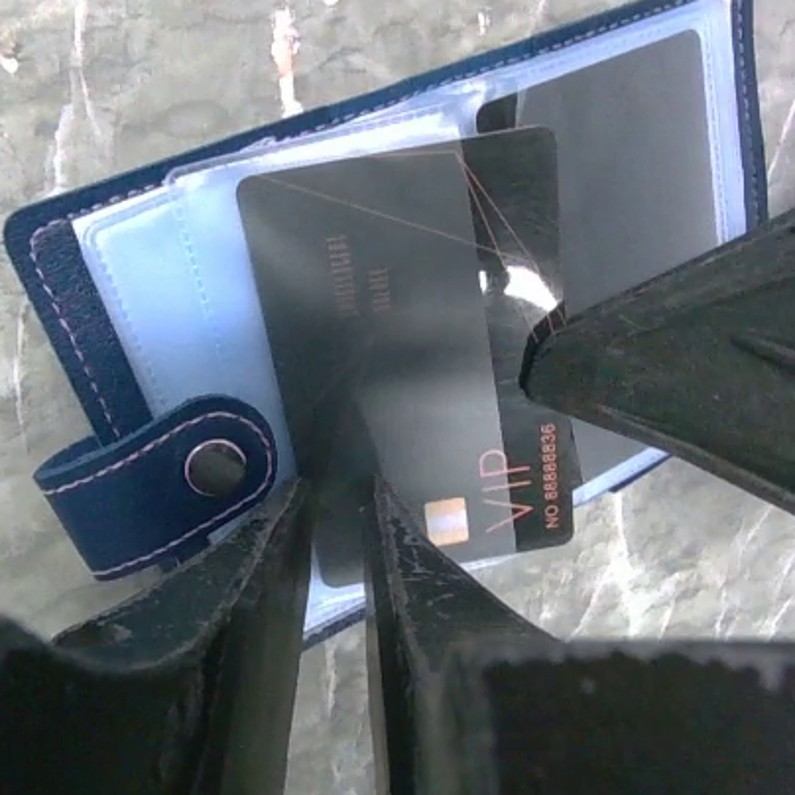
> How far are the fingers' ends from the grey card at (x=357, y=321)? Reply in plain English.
roughly 3.5 cm
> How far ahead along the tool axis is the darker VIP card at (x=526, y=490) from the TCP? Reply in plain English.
Something like 0.7 cm.
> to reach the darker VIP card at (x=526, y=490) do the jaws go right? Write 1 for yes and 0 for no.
1
